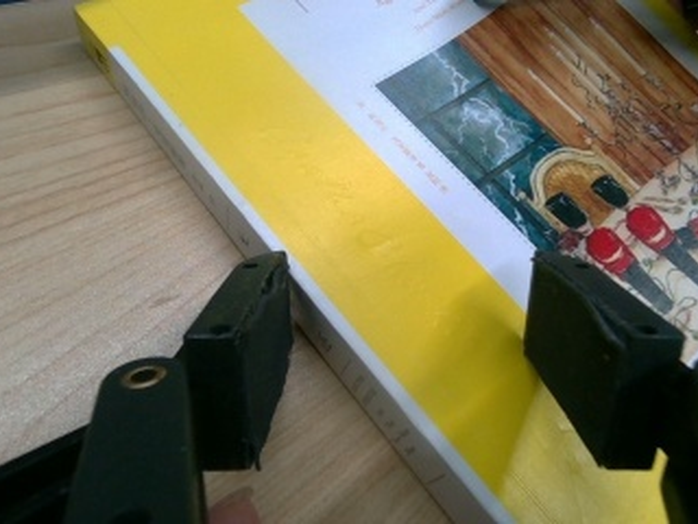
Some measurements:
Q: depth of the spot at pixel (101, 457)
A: Roughly 5.3 cm.
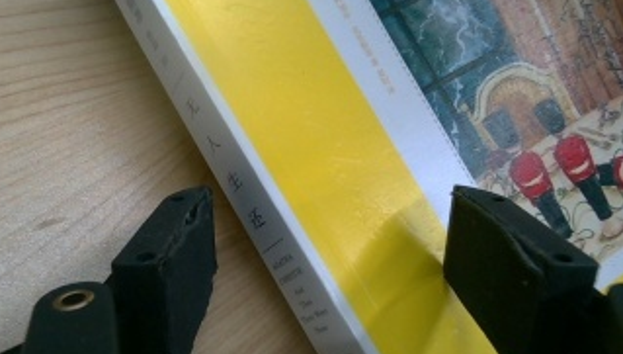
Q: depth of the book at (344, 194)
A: Roughly 9.8 cm.
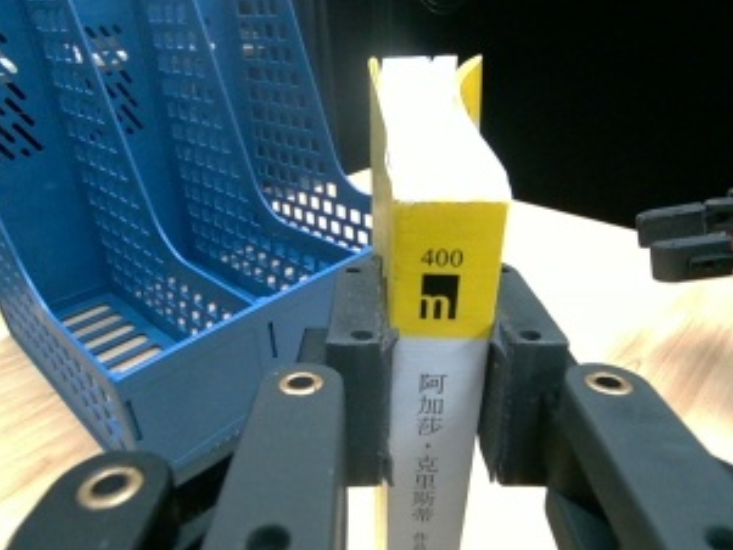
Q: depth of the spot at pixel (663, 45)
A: Roughly 114.3 cm.
